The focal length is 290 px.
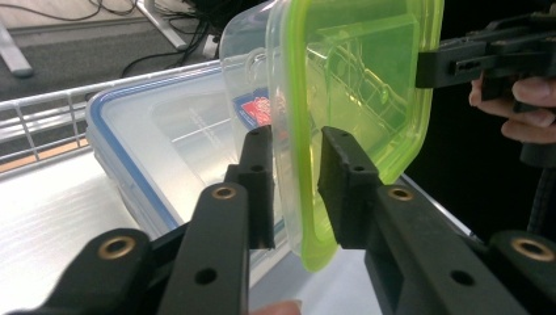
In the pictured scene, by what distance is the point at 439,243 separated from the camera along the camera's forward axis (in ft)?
0.186

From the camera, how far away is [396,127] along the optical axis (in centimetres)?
21.0

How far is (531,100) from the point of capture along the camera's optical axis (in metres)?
0.179

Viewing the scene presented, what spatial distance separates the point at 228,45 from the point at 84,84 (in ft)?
4.742

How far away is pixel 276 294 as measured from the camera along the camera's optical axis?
0.394 metres

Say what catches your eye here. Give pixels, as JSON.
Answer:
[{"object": "blue-rimmed container", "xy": [131, 163]}]

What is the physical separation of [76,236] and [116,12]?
1.972m

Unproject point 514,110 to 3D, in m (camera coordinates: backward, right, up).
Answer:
(-0.203, 0.170, 0.034)

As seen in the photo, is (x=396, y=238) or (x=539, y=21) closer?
(x=396, y=238)

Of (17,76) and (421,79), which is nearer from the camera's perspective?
(421,79)

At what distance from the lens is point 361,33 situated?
162mm

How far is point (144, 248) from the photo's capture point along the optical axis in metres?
0.058

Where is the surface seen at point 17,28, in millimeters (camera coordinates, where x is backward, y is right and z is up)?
(-1351, -1241, 617)

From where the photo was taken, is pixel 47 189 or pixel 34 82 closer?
pixel 47 189

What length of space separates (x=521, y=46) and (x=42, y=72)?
163.9cm

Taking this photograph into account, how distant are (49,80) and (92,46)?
1.077 feet

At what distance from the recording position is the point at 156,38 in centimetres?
169.4

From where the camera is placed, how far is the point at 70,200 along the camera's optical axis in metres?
0.182
